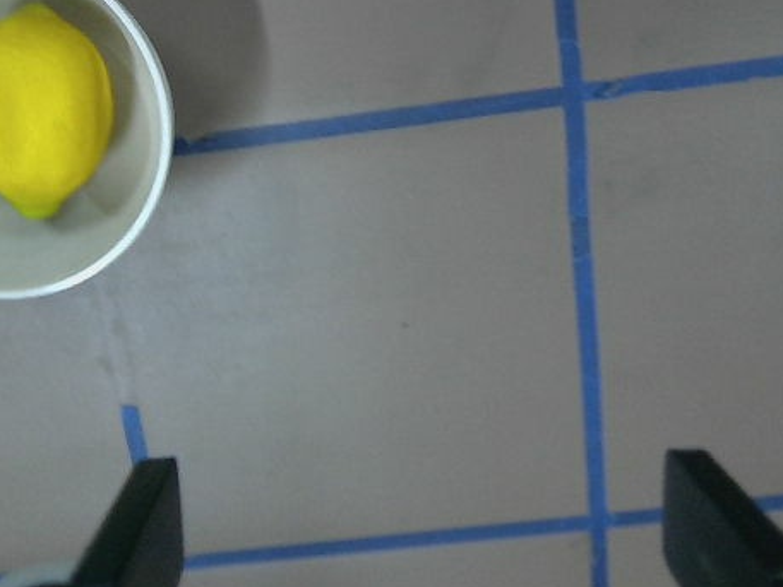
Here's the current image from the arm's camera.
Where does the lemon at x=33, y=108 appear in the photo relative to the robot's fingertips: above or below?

Above

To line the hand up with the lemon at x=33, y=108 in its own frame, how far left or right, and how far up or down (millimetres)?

Left: 149mm / up: 70mm

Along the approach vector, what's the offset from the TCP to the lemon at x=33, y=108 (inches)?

7.2in

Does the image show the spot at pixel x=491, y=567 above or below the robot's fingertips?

Below

